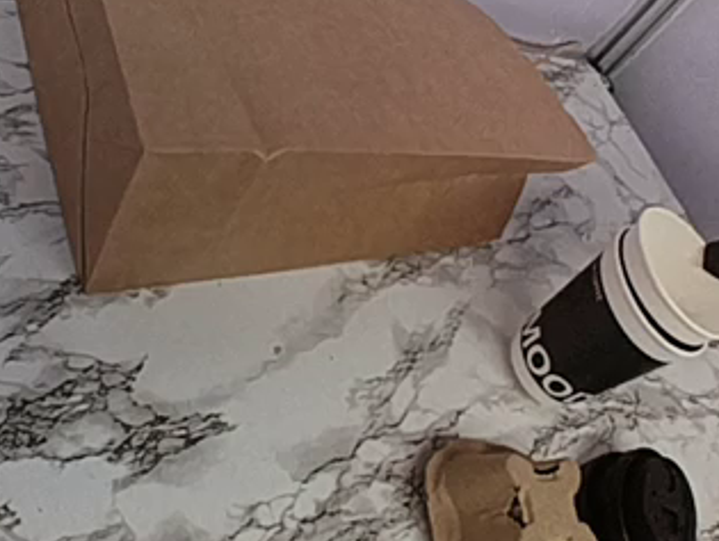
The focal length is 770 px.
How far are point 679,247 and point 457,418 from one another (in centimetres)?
17.0

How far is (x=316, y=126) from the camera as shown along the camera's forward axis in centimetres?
36.3

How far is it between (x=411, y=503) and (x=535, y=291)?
0.703ft

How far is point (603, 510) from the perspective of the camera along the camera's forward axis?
446 millimetres

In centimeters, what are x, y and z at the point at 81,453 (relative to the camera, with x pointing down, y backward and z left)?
(8.7, -34.1, 13.1)

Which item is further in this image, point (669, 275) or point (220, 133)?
point (669, 275)

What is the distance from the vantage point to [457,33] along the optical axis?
0.49 metres

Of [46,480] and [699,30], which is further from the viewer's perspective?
[699,30]

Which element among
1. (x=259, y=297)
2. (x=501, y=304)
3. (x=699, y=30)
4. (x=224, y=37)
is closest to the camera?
(x=224, y=37)

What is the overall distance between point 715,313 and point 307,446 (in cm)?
24.9

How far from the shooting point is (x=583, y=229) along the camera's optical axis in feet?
2.10

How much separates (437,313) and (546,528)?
0.544ft

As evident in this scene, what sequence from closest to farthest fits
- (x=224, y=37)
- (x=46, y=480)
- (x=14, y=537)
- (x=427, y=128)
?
(x=14, y=537), (x=46, y=480), (x=224, y=37), (x=427, y=128)

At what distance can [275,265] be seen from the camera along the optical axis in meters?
0.45

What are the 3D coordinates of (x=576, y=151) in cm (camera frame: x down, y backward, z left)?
(-7.6, -48.1, -14.0)

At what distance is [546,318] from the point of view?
48.3 centimetres

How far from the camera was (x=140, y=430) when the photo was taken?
363 millimetres

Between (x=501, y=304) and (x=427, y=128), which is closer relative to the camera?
(x=427, y=128)

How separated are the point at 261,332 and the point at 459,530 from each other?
6.13 inches

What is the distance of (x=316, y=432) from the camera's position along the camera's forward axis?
41.1cm

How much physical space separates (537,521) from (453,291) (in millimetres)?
182

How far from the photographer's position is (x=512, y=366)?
51.0 centimetres

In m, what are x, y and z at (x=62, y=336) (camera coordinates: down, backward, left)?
(0.034, -0.368, 0.149)
